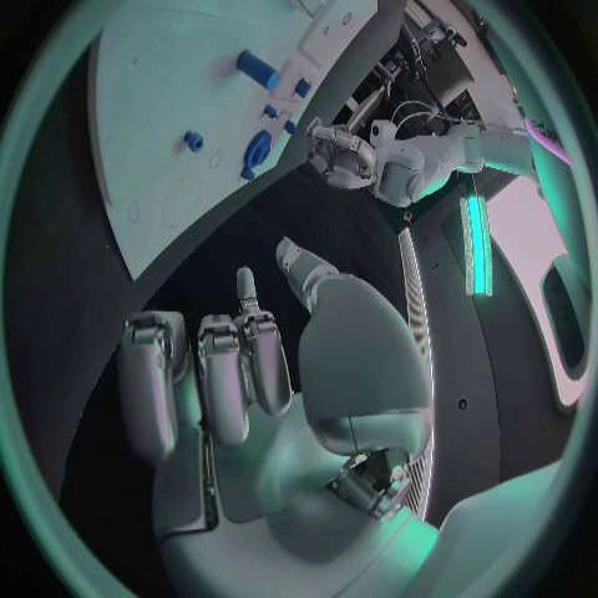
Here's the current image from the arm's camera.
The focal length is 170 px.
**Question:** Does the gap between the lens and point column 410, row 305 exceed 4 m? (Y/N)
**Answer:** N

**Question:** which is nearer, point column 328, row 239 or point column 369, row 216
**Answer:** Point column 328, row 239 is closest.

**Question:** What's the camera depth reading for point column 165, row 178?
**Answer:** Looks like 0.12 m.

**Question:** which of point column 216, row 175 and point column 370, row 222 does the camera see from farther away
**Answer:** I'd go with point column 370, row 222.

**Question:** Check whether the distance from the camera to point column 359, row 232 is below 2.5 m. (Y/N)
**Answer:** Y

